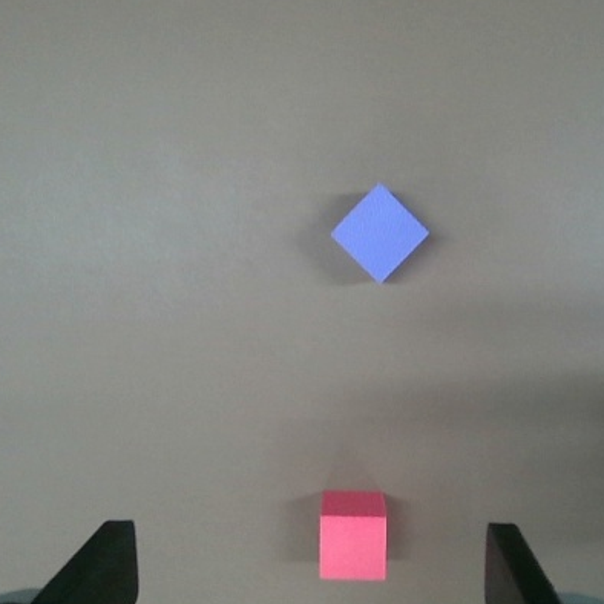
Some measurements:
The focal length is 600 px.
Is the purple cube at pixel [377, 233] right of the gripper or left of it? right
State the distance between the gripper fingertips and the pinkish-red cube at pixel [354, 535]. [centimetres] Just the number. 39.0
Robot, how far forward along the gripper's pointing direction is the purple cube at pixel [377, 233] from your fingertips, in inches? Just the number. 13.8
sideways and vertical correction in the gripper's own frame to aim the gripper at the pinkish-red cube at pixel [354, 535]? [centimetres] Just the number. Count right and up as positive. [1.6, -15.3]
